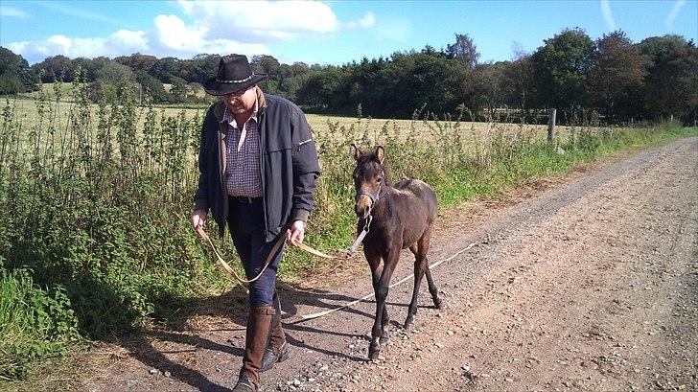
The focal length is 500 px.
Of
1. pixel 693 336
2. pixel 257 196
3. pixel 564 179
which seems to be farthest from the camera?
pixel 564 179

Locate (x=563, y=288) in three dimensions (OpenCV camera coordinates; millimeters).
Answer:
(2583, 1109, 6051)

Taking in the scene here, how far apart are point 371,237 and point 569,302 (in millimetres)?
2485

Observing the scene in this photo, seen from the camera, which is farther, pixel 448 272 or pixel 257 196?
pixel 448 272

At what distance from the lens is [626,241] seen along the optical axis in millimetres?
8109

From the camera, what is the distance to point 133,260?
5.18m

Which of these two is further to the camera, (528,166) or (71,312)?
(528,166)

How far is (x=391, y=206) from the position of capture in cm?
493

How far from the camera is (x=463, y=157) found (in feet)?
42.1

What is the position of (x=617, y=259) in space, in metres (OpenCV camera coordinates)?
(3.83, 0.90, 7.15)

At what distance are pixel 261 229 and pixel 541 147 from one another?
15194mm

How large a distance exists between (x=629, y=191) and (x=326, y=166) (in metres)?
8.41

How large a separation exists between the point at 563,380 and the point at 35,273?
4.76 meters

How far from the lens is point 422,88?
57.4 metres

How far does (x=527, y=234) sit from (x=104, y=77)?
22.6ft

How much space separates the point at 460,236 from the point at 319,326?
4130 millimetres

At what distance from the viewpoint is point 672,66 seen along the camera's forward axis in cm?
4566

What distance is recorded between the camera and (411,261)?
7422 millimetres

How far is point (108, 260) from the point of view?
5.11 m

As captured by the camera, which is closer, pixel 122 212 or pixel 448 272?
pixel 122 212

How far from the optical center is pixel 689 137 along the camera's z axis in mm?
36781

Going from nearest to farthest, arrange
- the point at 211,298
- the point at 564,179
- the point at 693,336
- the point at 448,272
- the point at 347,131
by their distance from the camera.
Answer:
the point at 693,336, the point at 211,298, the point at 448,272, the point at 347,131, the point at 564,179

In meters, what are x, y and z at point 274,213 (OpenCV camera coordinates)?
(-0.55, 0.13, 3.73)
